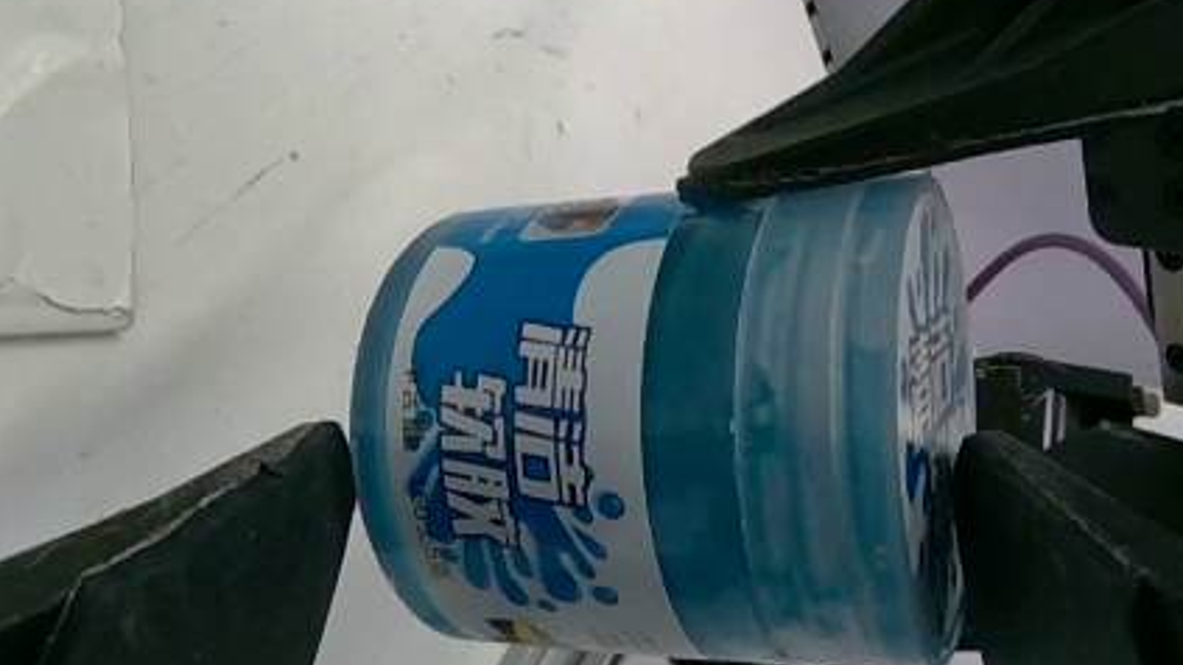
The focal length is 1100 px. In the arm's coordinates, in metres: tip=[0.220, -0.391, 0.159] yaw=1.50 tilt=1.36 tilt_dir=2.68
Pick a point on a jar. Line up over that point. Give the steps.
Jar: at (653, 420)
Spot straight below the gripper: (46, 495)
Gap right in the image ≈ -0.019 m (measured in the arm's xy plane; from this camera angle, the point appears right of the landing spot)
Gap up in the image ≈ 0.001 m
Image right, in the arm's axes = (cos(yaw), sin(yaw)) = (cos(1.50), sin(1.50)) = (0.071, 0.997)
Image up, in the arm's axes = (-sin(yaw), cos(yaw)) = (-0.997, 0.071)
Move = gap right · image right + gap up · image up = -0.019 · (0.071, 0.997) + 0.001 · (-0.997, 0.071) = (-0.002, -0.019) m
Target = tip + move = (0.220, -0.391) + (-0.002, -0.019) = (0.218, -0.410) m
Distance to move = √((-0.002)² + (-0.019)²) = 0.019 m
Lined up already (within 0.02 m)? 0.019 < 0.02, so yes
